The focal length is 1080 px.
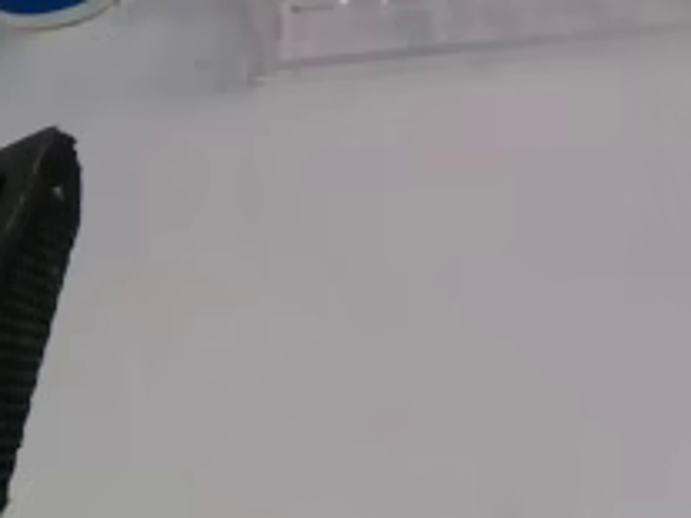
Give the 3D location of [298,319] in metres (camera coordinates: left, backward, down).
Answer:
(0.014, -0.321, 0.018)

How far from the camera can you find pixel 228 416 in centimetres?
29.9

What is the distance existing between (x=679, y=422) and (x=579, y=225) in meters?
0.079

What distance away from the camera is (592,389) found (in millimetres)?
288

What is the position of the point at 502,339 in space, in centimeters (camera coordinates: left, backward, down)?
(-4.4, -30.5, 2.2)

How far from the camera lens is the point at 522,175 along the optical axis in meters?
0.356

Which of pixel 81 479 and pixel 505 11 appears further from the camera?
pixel 505 11

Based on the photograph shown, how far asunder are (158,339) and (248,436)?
0.049 meters

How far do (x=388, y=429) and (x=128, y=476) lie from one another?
0.227 ft

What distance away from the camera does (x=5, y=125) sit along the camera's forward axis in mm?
416

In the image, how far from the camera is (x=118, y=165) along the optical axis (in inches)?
15.29

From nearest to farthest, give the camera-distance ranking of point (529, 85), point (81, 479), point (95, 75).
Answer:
point (81, 479), point (529, 85), point (95, 75)

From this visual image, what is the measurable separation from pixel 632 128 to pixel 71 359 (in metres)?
0.199

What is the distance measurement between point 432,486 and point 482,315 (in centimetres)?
5.9

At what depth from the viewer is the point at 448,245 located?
336 mm

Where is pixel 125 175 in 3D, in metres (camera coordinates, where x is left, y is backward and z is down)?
(0.078, -0.384, -0.030)

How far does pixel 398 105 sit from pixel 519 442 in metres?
0.155

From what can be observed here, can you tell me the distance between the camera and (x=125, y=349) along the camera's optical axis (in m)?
0.321

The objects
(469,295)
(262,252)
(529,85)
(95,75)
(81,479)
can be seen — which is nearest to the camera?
(81,479)

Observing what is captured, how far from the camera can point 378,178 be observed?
0.365 meters

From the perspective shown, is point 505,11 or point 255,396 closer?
point 255,396

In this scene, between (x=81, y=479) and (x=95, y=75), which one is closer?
(x=81, y=479)

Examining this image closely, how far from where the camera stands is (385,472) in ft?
0.911
